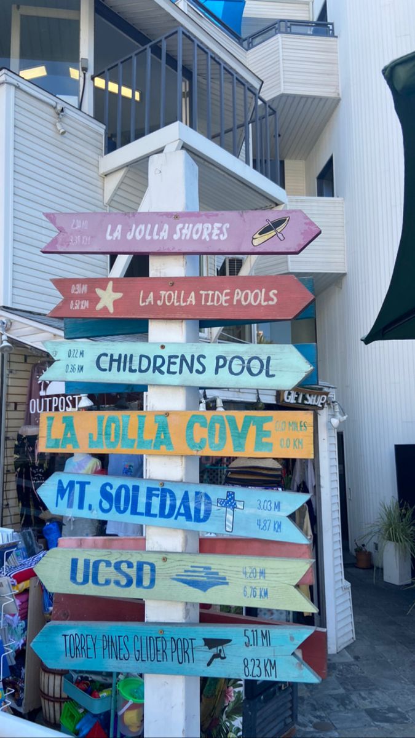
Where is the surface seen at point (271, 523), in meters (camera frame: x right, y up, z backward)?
(0.31, -0.74, -2.59)

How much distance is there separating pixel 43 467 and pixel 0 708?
2595mm

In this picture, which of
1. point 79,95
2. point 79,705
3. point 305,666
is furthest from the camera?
point 79,95

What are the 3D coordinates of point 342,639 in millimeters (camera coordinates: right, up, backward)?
(1469, -2955, -5875)

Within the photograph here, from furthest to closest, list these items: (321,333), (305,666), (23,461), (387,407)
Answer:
(321,333) > (387,407) > (23,461) > (305,666)

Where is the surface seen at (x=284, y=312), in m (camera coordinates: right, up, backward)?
(0.40, 0.29, -2.78)

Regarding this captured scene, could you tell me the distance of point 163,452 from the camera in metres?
2.75

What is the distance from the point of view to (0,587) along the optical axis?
12.2ft

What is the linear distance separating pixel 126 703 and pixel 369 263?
9050 mm

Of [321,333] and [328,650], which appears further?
[321,333]

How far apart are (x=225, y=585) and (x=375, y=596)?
20.8ft

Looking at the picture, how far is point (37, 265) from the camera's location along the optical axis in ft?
21.4

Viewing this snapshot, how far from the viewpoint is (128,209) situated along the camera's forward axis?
25.8 feet

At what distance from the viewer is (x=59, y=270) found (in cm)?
680

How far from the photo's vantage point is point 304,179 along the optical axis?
568 inches

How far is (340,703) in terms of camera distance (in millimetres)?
4621

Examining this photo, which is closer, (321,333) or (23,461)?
(23,461)

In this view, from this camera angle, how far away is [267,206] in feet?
27.0

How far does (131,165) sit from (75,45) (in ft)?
7.04

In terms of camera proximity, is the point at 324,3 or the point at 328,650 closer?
the point at 328,650

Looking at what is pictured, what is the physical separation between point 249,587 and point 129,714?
157 cm

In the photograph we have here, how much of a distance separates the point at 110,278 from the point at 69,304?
267 millimetres

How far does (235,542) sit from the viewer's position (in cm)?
272
